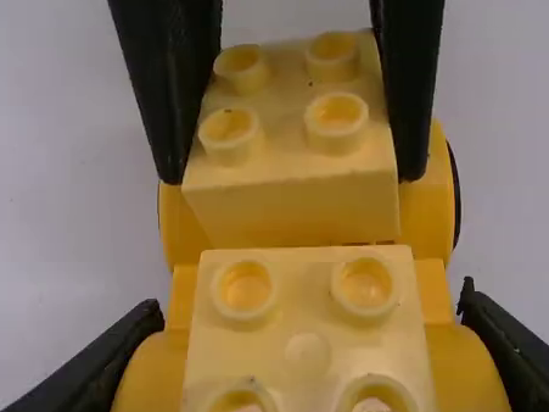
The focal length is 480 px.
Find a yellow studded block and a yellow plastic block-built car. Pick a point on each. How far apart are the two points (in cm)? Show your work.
Yellow studded block: pixel (308, 340), depth ~ 6.2 cm
Yellow plastic block-built car: pixel (312, 205), depth ~ 7.2 cm
Offset in the image plane ~ 1.7 cm
Depth offset = 7.2 - 6.2 = 1.0 cm
Total distance = sqrt(offset in the image plane**2 + depth offset**2) = sqrt(1.7**2 + 1.0**2) = 2.0 cm
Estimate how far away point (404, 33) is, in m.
0.067
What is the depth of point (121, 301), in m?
0.106
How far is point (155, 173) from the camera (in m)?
0.127
